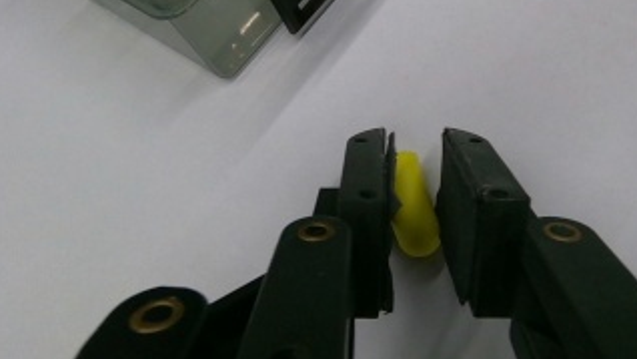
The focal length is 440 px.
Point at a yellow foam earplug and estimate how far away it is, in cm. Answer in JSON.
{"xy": [415, 221], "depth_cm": 9.3}
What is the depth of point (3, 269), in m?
0.124
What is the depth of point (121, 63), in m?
0.149
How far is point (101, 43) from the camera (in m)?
0.155
